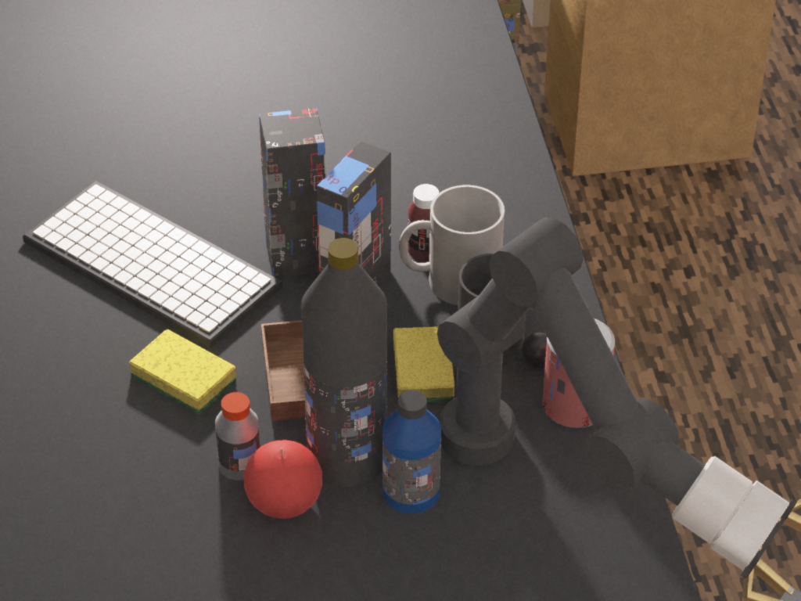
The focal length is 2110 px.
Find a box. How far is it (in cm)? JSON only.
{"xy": [292, 188], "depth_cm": 244.1}
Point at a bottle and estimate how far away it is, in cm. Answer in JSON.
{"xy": [411, 455], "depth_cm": 220.5}
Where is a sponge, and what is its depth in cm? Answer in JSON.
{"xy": [183, 372], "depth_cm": 238.7}
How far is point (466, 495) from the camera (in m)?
2.288
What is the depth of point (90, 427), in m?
2.358
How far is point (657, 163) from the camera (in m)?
3.872
